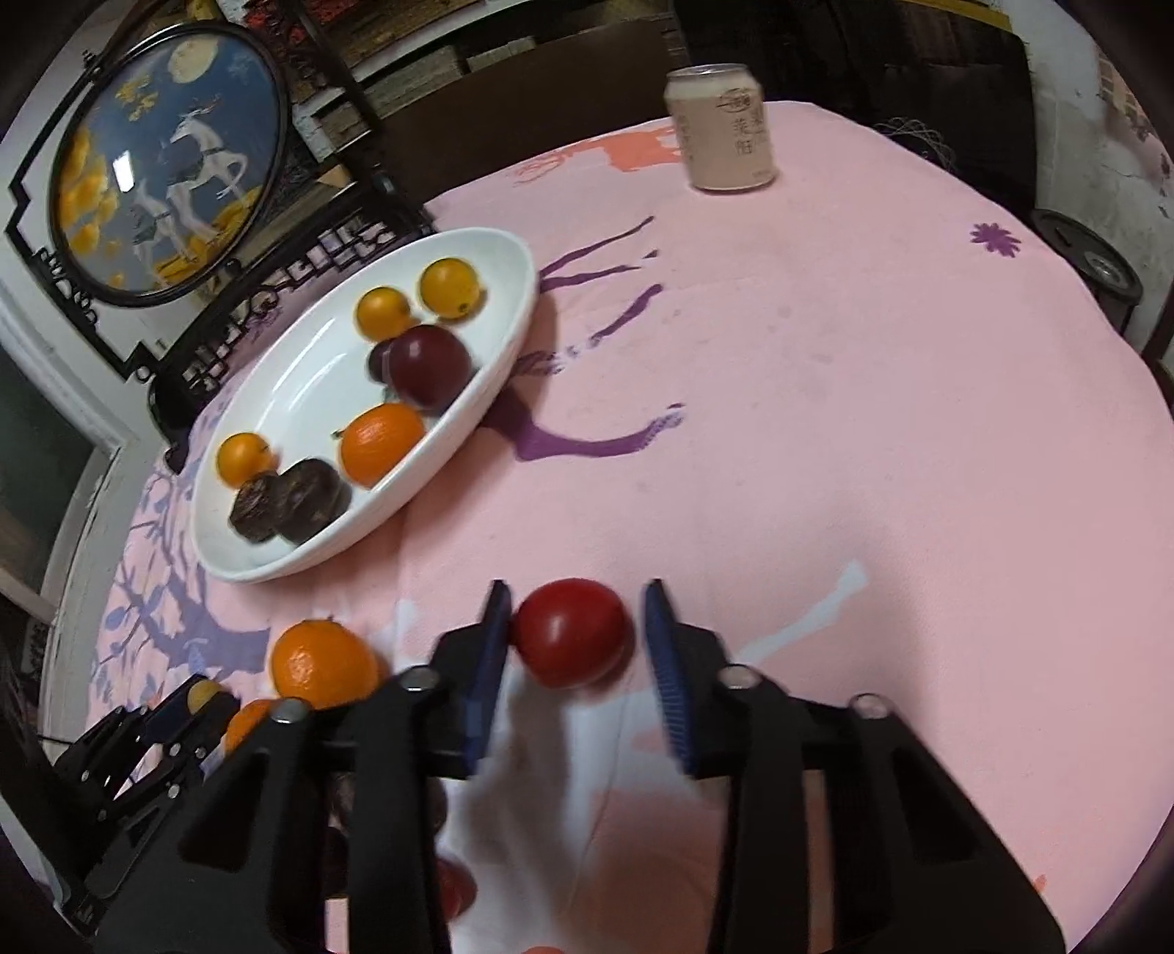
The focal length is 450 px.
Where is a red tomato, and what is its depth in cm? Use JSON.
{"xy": [574, 630], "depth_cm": 10.9}
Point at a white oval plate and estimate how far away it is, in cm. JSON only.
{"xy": [507, 293], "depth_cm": 22.4}
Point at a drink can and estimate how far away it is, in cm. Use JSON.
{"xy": [723, 128], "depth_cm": 20.8}
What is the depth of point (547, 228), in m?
0.291
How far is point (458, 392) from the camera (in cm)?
18.9
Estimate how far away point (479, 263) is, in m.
0.250
